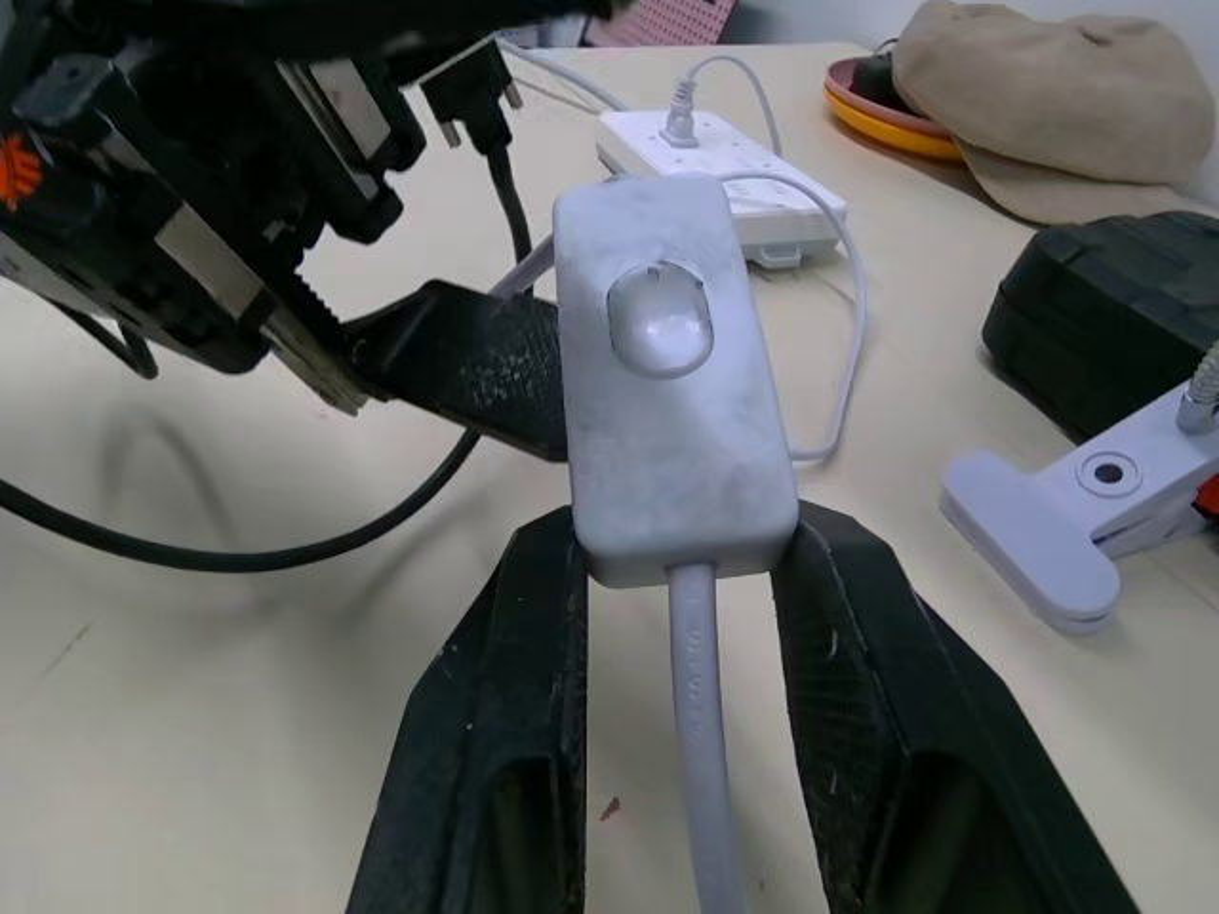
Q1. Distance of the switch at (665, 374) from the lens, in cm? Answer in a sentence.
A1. The distance from the camera to the switch at (665, 374) is 9.2 centimetres.

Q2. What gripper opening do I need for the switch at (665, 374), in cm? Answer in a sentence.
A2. The span of the switch at (665, 374) from edge to edge is 2.6 centimetres.

